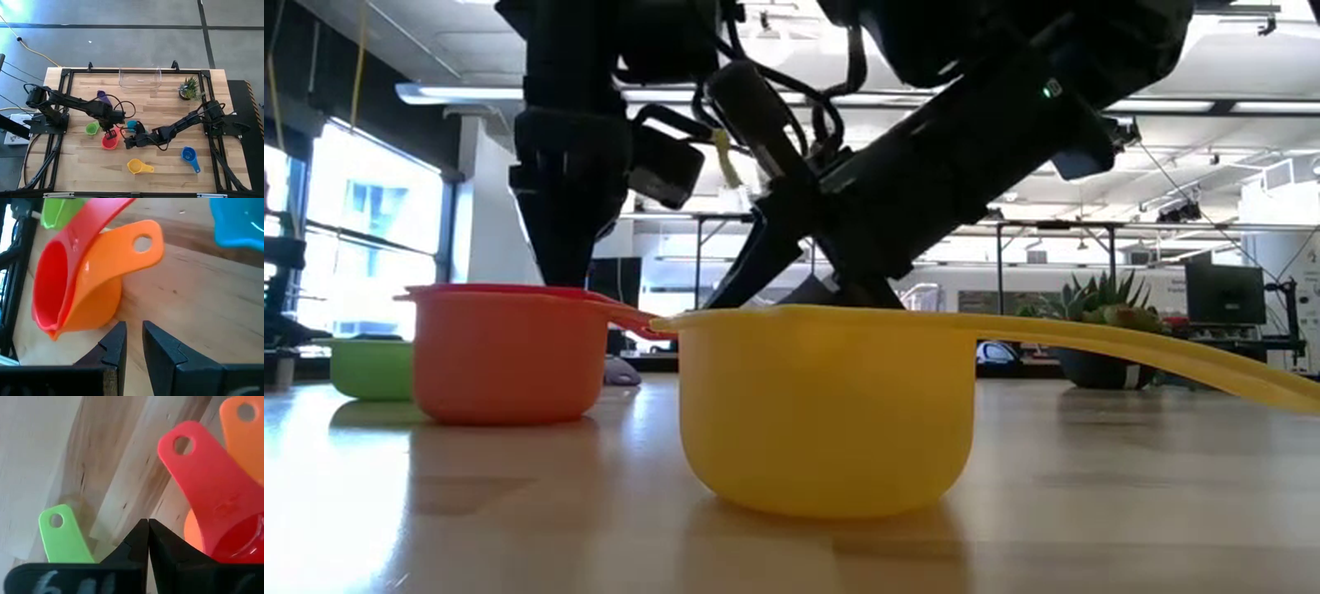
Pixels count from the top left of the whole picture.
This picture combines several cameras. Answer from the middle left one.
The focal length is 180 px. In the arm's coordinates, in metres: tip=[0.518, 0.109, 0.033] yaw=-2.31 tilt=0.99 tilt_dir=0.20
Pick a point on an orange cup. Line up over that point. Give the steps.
Orange cup: pixel (104, 280)
Going straight down, the gripper lands at: (168, 327)
Gap right in the image ≈ -0.009 m
Gap up in the image ≈ 0.029 m
Image right, in the arm's axes = (cos(yaw), sin(yaw)) = (cos(-2.31), sin(-2.31)) = (-0.674, -0.739)
Image up, in the arm's axes = (-sin(yaw), cos(yaw)) = (0.739, -0.674)
Move = gap right × image right + gap up × image up = -0.009 × (-0.674, -0.739) + 0.029 × (0.739, -0.674) = (0.027, -0.013) m
New position = tip + move = (0.518, 0.109) + (0.027, -0.013) = (0.545, 0.096) m
Length of the move = √(0.027² + (-0.013)²) = 0.030 m
Lined up already (within 0.02 m)? 0.030 ≥ 0.02, so no
